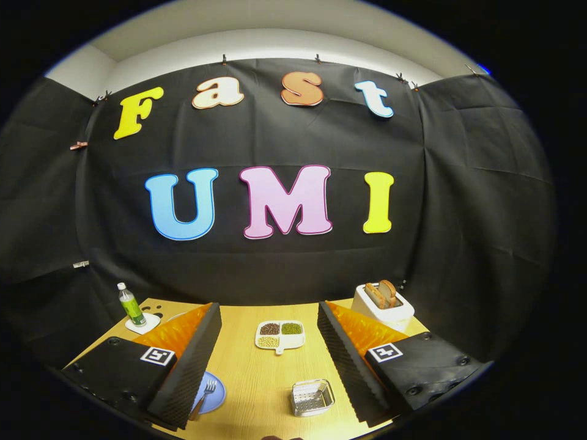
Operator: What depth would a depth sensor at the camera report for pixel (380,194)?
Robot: approximately 84.6 cm
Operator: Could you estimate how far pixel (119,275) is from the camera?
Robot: approximately 70.3 cm
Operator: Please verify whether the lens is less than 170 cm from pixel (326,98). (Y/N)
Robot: Y
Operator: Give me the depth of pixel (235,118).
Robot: approximately 69.7 cm
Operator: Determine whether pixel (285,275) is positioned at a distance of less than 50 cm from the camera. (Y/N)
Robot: N
